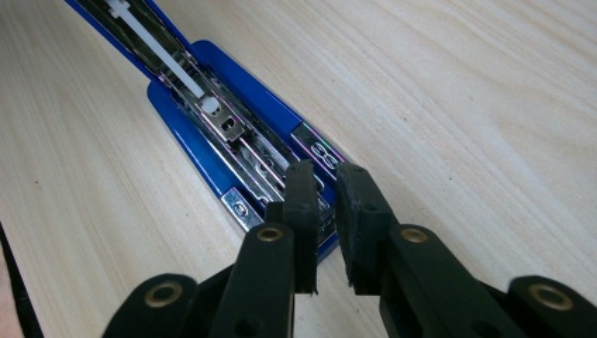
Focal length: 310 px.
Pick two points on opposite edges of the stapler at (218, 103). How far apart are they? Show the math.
Real size ≈ 5.2 cm
Edge pixels: (180, 144), (248, 73)
Apparent size = √((248 - 180)² + (144 - 73)²) = 98 px
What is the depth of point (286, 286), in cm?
5.3
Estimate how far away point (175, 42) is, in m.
0.146
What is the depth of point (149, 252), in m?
0.156
